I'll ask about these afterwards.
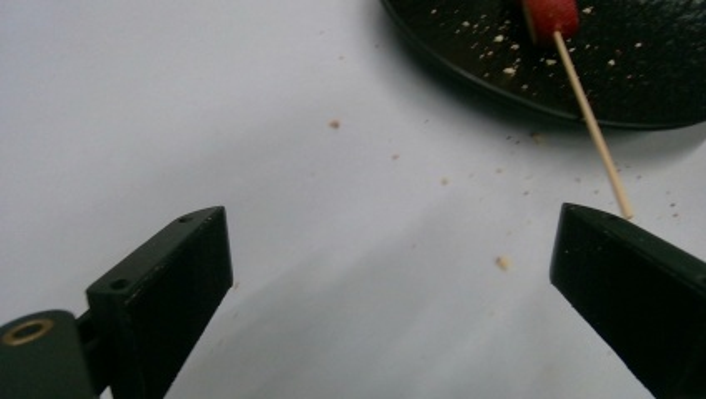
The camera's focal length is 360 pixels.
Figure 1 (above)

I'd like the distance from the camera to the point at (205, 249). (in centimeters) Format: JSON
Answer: {"value_cm": 8.1}
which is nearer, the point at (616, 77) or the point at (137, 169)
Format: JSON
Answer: {"value": "point at (137, 169)"}
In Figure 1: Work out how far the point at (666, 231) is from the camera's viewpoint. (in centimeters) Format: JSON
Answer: {"value_cm": 15.3}
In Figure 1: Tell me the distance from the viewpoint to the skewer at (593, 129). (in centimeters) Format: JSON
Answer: {"value_cm": 15.0}
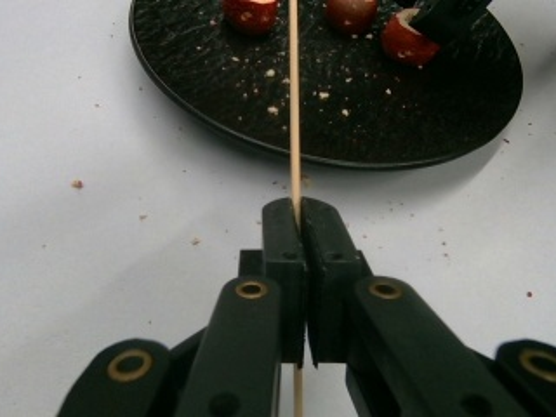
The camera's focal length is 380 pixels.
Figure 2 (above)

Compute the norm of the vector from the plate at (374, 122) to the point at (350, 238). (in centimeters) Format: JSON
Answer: {"value_cm": 11.1}
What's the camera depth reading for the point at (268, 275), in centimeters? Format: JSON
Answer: {"value_cm": 7.8}
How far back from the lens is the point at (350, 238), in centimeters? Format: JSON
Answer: {"value_cm": 8.4}
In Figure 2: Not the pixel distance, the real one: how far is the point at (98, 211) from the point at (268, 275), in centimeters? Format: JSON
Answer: {"value_cm": 10.0}
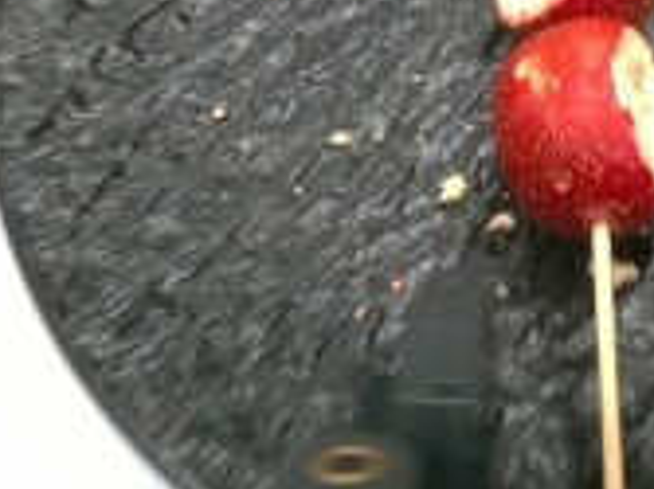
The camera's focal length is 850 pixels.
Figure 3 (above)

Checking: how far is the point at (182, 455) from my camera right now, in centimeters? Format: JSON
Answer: {"value_cm": 11.3}
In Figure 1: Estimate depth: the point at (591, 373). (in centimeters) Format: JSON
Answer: {"value_cm": 12.1}
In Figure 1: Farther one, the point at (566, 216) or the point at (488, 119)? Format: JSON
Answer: {"value": "point at (488, 119)"}
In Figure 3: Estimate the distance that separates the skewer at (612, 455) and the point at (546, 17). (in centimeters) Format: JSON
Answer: {"value_cm": 5.8}
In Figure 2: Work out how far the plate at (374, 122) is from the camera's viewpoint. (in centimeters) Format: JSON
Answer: {"value_cm": 18.0}
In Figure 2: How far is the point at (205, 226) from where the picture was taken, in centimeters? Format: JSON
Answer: {"value_cm": 15.1}
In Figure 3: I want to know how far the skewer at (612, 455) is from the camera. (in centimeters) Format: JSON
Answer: {"value_cm": 10.5}
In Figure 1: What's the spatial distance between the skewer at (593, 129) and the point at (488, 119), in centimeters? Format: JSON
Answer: {"value_cm": 4.5}
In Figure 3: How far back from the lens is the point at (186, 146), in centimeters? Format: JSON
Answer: {"value_cm": 13.8}
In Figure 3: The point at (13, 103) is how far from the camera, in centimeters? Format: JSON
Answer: {"value_cm": 13.7}
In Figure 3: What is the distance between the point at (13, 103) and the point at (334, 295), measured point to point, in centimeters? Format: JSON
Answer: {"value_cm": 5.5}
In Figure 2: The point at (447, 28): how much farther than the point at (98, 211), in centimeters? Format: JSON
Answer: {"value_cm": 4.4}
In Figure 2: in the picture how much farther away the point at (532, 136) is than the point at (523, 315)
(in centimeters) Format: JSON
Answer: {"value_cm": 6.1}
